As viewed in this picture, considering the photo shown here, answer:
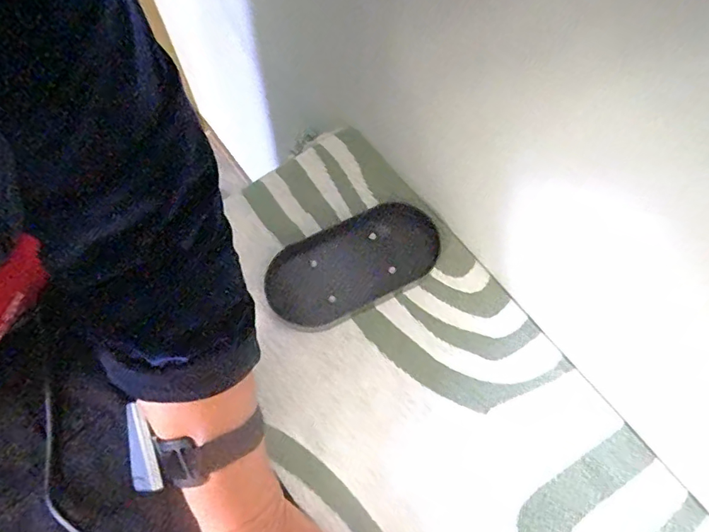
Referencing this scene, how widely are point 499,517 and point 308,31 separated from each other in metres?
0.49

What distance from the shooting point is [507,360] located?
0.42 meters

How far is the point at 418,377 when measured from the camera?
419mm

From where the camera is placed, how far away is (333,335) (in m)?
0.43

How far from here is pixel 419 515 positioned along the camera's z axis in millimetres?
381

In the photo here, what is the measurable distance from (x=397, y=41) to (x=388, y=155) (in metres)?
0.14

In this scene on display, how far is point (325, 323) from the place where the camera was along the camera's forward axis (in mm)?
433

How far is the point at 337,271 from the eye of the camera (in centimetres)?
44.8

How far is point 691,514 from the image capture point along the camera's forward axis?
0.38 m

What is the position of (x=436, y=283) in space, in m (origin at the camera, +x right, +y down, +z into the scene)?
(0.077, 0.017, 0.450)

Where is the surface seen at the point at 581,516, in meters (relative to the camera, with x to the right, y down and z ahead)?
(0.179, 0.198, 0.377)

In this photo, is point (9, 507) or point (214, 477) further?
point (9, 507)

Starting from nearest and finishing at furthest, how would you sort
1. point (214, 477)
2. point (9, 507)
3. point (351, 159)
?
point (214, 477)
point (9, 507)
point (351, 159)

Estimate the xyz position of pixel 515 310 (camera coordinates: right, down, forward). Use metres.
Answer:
(0.149, 0.041, 0.440)

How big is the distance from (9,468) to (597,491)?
1.539ft

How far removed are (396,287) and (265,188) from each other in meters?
0.17

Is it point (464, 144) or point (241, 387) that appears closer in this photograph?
point (241, 387)

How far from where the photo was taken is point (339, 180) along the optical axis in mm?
493

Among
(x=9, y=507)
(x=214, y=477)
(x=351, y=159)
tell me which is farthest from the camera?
(x=351, y=159)

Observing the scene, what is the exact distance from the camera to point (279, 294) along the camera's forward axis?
17.24 inches

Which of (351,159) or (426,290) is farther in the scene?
(351,159)

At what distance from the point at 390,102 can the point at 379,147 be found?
67 millimetres

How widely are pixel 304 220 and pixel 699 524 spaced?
0.42 metres
